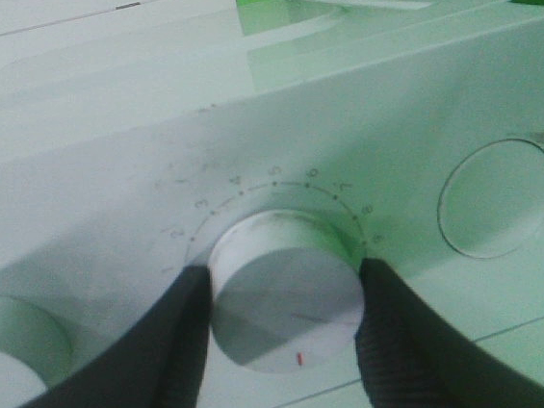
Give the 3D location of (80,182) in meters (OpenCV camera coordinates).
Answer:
(-0.042, -0.005, 0.107)

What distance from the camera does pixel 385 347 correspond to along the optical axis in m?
0.093

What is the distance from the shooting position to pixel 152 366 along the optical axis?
76 millimetres

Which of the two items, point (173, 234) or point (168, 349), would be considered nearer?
point (168, 349)

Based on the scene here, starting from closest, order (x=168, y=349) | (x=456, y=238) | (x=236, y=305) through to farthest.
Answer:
(x=168, y=349) < (x=236, y=305) < (x=456, y=238)

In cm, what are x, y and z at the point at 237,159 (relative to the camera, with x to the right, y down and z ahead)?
(-0.8, -1.0, 11.0)

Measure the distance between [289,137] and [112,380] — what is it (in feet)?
0.208

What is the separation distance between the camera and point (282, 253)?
103 millimetres

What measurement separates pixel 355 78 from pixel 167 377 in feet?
0.242

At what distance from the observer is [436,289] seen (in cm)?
13.9

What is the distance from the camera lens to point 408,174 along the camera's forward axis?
0.399 ft

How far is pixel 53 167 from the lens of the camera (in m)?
0.105

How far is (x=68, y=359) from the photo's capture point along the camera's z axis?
0.121 meters

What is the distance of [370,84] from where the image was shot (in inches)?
4.36

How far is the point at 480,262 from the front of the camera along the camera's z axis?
0.138 m

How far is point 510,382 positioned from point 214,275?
0.062 metres

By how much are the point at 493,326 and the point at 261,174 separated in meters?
0.091

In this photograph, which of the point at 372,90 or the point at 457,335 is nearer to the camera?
the point at 457,335

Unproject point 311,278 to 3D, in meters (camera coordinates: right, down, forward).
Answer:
(0.009, 0.016, 0.107)

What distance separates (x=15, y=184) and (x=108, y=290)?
3.3 centimetres

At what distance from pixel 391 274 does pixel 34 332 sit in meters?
0.083

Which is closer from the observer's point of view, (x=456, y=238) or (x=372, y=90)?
(x=372, y=90)

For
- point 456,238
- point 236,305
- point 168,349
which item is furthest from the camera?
point 456,238
